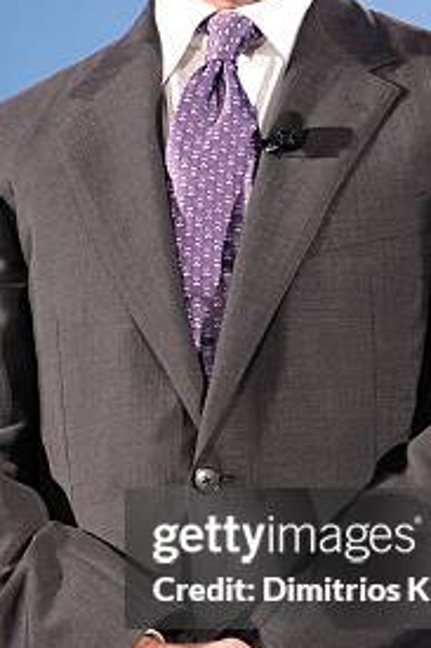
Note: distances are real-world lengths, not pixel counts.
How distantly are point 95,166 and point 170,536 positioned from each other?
426 mm

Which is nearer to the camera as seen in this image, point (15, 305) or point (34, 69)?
point (15, 305)

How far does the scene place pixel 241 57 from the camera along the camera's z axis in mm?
4679

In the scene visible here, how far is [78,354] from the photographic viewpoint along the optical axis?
452cm

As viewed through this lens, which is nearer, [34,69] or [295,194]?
[295,194]

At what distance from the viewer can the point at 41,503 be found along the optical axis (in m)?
4.43

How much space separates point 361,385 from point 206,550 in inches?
9.8

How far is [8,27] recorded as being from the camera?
588cm

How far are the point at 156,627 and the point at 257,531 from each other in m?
0.25

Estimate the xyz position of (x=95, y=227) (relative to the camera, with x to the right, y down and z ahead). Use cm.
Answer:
(-12, -10, 453)

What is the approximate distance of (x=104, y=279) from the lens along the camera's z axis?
450 cm

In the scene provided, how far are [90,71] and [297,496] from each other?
65cm

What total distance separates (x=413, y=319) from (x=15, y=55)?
5.15ft

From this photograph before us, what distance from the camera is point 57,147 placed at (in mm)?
4672

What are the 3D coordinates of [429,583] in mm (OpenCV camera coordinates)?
(208, 252, 4234)

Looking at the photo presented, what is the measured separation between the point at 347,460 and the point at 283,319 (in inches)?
6.2

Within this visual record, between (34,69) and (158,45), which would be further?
(34,69)

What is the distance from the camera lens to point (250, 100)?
183 inches

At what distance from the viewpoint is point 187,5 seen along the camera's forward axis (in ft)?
15.5

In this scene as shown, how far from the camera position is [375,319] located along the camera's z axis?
14.5ft

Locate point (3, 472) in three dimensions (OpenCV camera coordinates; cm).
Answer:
(-22, 15, 445)
